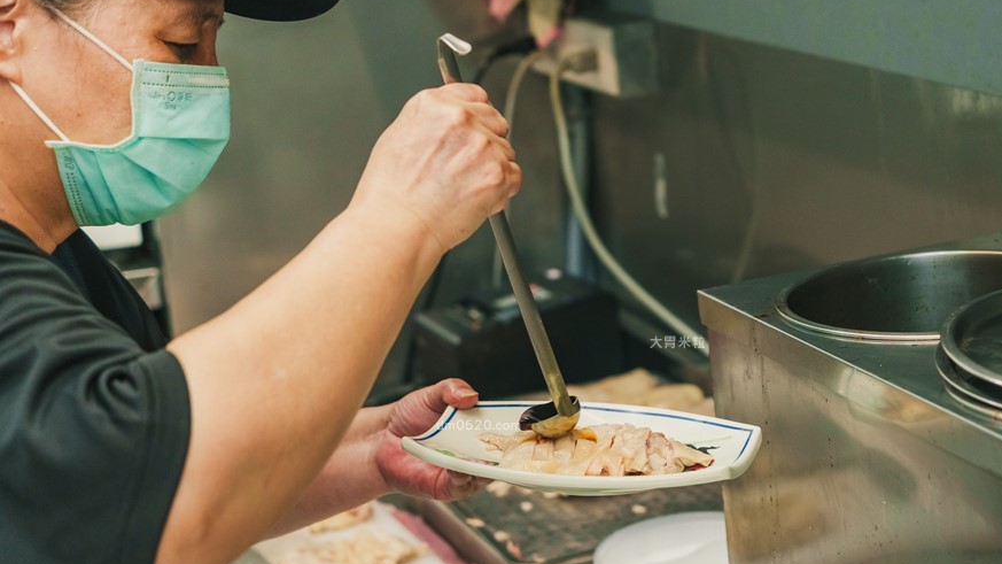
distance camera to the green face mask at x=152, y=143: 1.19 metres
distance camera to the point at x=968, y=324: 1.12 metres
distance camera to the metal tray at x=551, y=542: 1.54 metres
